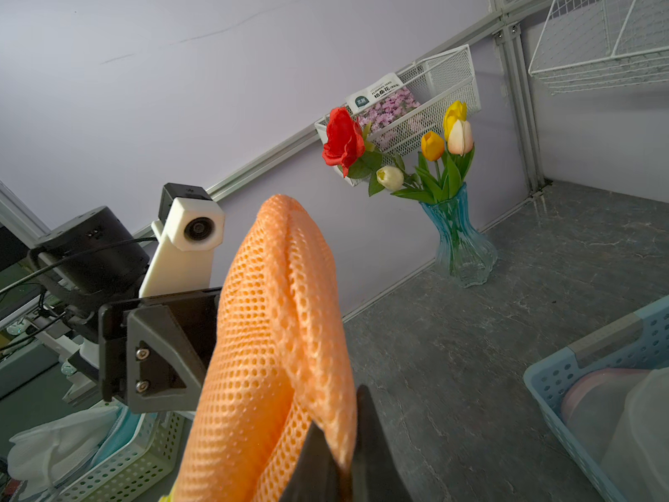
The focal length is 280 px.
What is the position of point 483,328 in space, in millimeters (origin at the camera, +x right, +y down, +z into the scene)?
(261, 125, 488)

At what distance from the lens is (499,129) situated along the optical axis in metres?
0.669

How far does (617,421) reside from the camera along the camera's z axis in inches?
11.54

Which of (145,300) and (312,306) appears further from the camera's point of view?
(145,300)

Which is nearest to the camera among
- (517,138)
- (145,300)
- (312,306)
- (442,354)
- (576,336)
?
(312,306)

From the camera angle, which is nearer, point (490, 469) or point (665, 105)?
point (490, 469)

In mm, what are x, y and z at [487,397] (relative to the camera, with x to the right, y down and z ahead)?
(221, 196, 405)

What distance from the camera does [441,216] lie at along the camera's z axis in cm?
51.0

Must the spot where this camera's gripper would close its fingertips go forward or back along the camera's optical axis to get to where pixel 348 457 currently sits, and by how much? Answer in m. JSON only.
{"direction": "back", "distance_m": 0.029}

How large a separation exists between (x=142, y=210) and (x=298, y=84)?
0.389m

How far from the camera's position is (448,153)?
1.371ft

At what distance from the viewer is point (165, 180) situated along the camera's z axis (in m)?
0.560

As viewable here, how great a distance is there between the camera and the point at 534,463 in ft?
1.078

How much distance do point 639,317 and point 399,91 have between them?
1.523 feet

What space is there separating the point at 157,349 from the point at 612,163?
79.1 centimetres

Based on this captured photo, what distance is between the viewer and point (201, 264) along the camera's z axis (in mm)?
215

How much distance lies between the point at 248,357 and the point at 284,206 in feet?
0.175

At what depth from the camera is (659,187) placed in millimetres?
488

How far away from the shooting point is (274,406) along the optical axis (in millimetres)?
93

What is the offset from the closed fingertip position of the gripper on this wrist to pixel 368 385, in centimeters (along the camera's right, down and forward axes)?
(6.0, 18.1, 42.2)

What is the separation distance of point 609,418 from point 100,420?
0.821 meters

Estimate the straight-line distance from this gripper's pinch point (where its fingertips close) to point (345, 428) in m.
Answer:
0.027

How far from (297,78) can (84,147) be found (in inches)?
16.02

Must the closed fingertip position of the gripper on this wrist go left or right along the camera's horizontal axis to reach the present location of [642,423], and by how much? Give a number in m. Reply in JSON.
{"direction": "right", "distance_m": 0.293}

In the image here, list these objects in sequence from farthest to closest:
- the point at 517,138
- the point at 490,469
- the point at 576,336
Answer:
1. the point at 517,138
2. the point at 576,336
3. the point at 490,469

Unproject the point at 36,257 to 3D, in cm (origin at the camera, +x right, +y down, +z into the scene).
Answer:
(-22.0, 0.5, 21.3)

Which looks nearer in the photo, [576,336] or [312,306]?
[312,306]
